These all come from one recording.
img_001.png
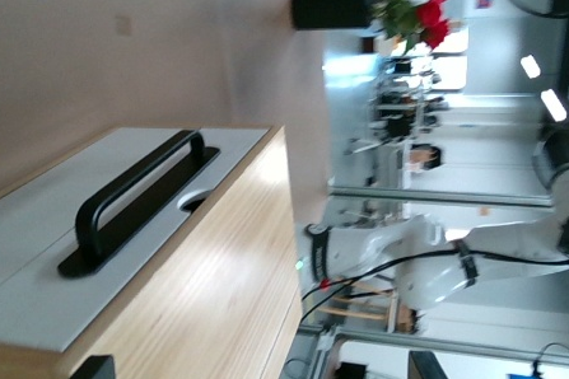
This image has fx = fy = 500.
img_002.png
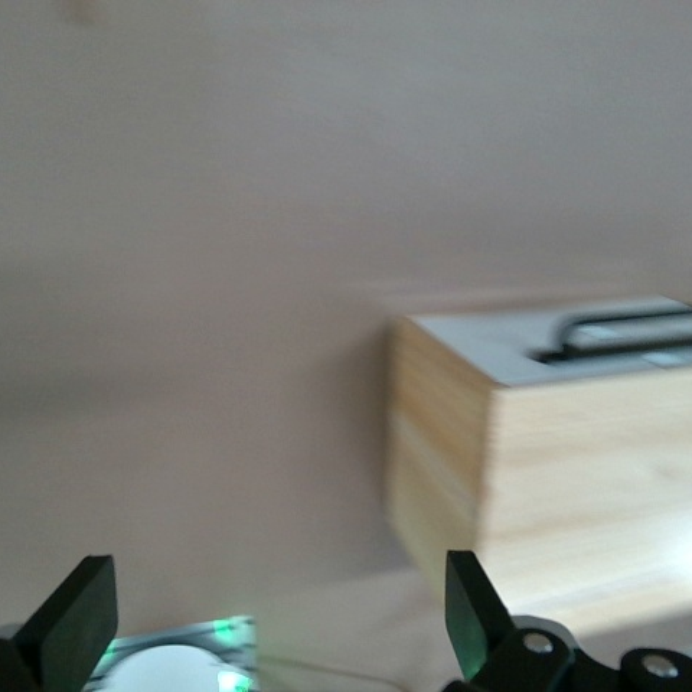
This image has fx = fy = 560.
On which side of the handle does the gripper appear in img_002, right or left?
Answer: left
